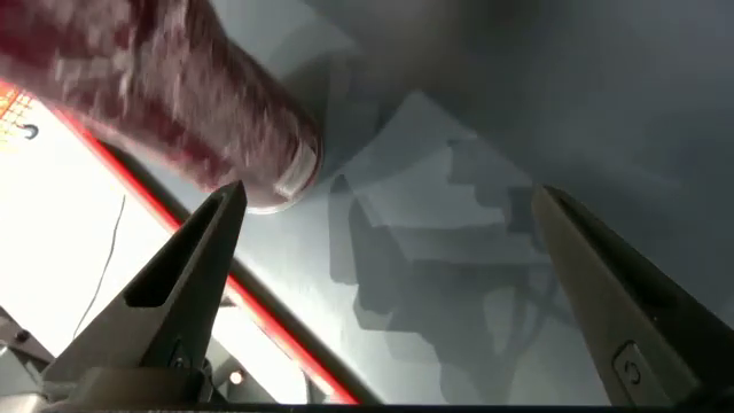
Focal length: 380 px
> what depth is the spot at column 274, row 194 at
20.0 cm
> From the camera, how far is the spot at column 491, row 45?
22.9 cm
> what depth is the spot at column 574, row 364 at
20.0 cm
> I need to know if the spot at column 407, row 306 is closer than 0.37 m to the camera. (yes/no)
yes
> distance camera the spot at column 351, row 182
21.9 cm
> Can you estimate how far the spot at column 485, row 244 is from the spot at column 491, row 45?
12.1 cm
